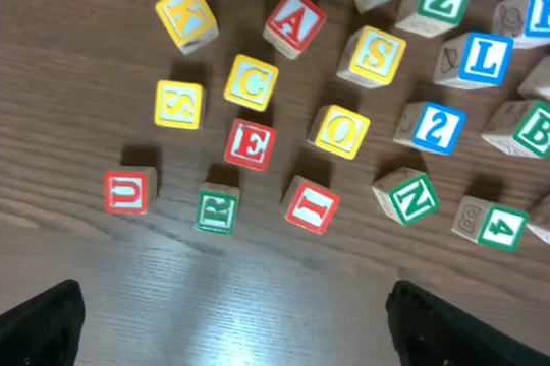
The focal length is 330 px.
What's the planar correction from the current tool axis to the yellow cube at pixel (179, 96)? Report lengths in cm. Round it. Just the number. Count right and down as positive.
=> (-4, -3)
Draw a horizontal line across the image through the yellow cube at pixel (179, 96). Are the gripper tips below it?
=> yes
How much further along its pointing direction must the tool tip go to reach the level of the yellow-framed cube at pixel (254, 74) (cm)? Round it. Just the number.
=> 16
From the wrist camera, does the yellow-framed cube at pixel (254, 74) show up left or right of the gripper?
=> right
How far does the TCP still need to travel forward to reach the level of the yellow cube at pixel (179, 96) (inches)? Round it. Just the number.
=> 6
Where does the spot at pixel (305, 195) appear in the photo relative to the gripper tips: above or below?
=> above
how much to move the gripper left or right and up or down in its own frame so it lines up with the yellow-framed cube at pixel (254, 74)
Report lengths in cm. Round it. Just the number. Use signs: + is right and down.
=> (1, -4)
